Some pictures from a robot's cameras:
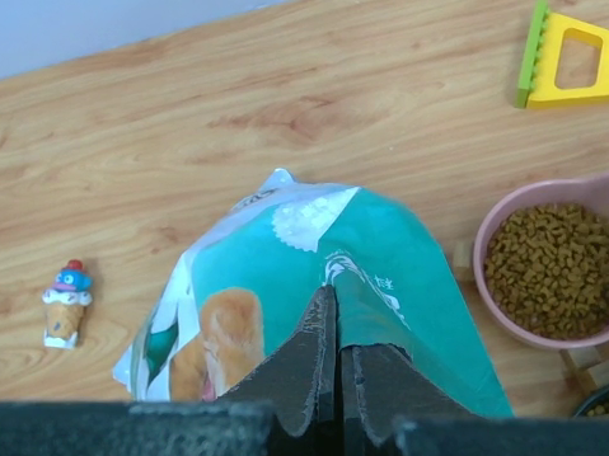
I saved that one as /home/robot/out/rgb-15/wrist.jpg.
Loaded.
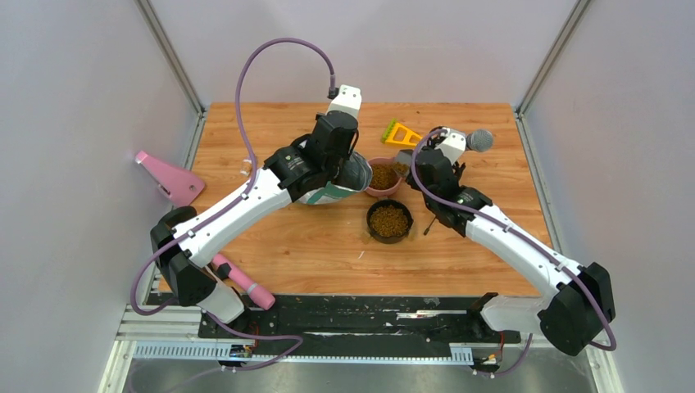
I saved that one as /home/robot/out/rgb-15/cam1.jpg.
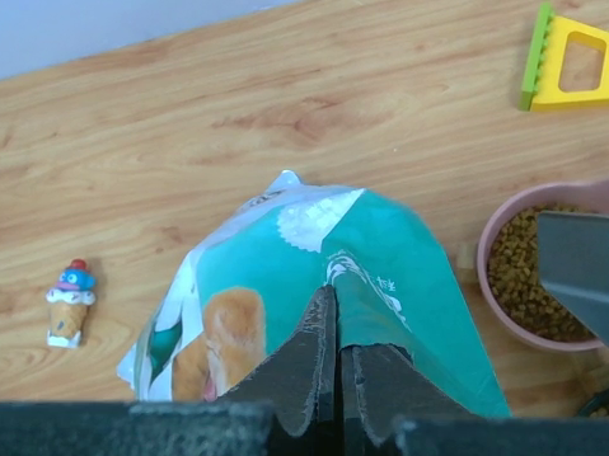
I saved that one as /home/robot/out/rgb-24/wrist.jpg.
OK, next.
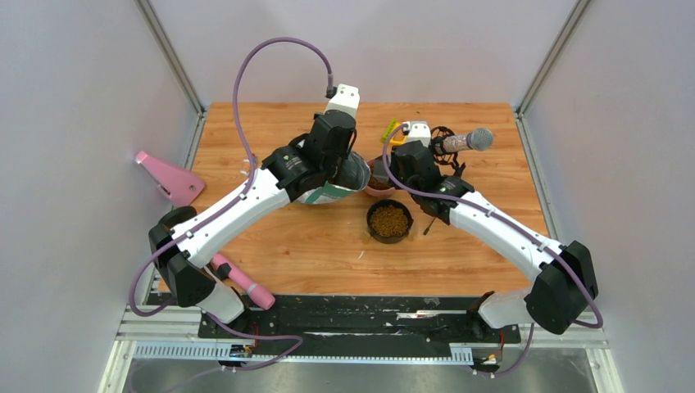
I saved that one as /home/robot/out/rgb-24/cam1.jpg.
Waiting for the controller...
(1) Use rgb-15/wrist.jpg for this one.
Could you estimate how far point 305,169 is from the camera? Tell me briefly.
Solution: Roughly 520 millimeters from the viewpoint.
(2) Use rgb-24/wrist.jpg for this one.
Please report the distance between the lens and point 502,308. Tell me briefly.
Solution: About 403 millimeters.
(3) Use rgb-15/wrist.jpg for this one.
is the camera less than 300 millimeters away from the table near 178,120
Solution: no
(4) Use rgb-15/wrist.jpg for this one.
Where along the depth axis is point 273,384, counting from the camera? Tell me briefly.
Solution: 85 millimeters, roughly.
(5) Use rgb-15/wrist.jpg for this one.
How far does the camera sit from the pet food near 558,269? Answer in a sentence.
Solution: It's roughly 393 millimeters from the lens.
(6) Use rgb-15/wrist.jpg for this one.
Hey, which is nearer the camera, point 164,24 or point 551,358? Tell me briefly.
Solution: Should be point 551,358.
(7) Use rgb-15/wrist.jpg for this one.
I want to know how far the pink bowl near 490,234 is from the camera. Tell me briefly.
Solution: Depth: 418 millimeters.
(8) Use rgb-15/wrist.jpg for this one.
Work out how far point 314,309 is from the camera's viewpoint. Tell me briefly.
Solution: 126 millimeters from the camera.
